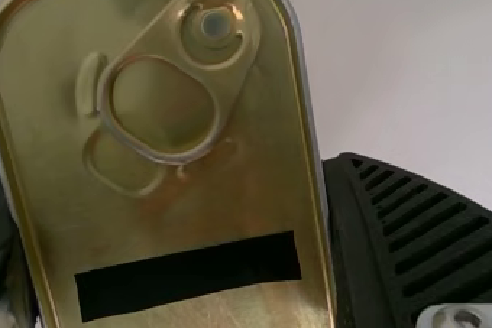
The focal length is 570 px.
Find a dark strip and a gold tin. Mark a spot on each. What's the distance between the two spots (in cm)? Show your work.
Dark strip: pixel (138, 285), depth ≈ 10.3 cm
Gold tin: pixel (145, 85), depth ≈ 9.8 cm
Gap across the image ≈ 3.6 cm
Depth gap = 10.3 − 9.8 = 0.5 cm
Straight-line distance = √(gap across the image² + depth gap²) = √(3.6² + 0.5²) = 3.6 cm
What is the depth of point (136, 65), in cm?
9.8
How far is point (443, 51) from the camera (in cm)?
19.8
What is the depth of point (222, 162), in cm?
10.1
